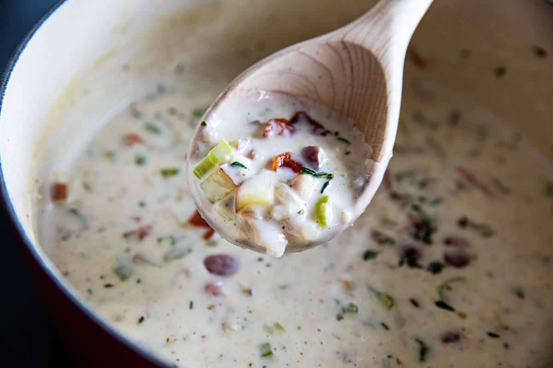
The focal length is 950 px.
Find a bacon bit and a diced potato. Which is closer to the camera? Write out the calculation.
Bacon bit: at (307, 120), depth ≈ 31.1 cm
Diced potato: at (256, 191), depth ≈ 27.7 cm
Comparison: 27.7 < 31.1
Answer: diced potato
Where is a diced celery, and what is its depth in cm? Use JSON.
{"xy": [212, 159], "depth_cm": 28.4}
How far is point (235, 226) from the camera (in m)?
0.280
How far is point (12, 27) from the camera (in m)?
0.368
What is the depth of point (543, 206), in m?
0.357
